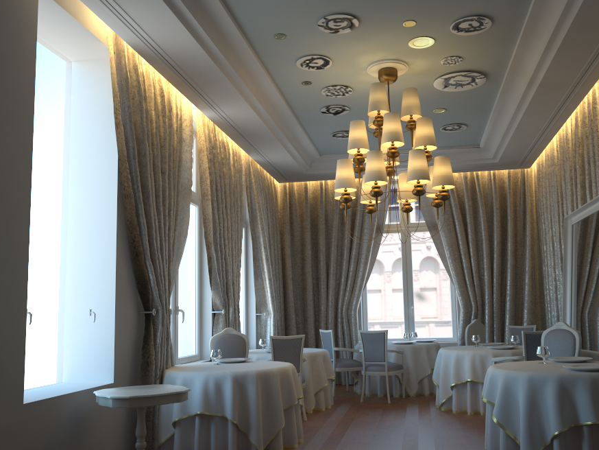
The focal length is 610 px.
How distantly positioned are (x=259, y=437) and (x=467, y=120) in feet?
19.4

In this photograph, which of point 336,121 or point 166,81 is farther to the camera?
point 336,121

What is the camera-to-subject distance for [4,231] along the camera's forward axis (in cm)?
447

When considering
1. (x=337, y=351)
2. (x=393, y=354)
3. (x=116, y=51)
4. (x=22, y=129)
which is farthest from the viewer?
(x=337, y=351)

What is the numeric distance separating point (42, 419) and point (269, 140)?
18.6ft

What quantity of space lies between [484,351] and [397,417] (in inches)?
58.0

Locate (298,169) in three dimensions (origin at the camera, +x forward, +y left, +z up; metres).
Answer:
(11.40, 0.02, 1.03)

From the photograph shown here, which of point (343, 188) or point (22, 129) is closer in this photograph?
point (22, 129)

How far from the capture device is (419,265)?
728 inches

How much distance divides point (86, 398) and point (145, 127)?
2.79 meters

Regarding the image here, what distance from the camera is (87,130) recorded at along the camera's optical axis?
633 cm

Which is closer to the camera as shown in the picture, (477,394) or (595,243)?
(595,243)

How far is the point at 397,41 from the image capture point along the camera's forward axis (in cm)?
667

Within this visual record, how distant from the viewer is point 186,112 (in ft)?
26.3

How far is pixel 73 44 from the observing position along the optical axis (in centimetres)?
607

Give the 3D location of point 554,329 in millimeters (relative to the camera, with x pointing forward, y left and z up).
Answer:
(6804, -2903, -1188)

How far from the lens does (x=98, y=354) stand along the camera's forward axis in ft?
19.6

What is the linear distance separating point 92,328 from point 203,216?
2841 millimetres

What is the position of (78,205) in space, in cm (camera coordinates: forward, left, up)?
(623, 223, 20)

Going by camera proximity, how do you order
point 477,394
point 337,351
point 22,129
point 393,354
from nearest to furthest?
point 22,129 < point 477,394 < point 393,354 < point 337,351

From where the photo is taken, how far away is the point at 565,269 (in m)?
8.21

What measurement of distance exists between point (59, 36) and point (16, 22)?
1.20 m

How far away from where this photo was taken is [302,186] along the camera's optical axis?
12.5 m
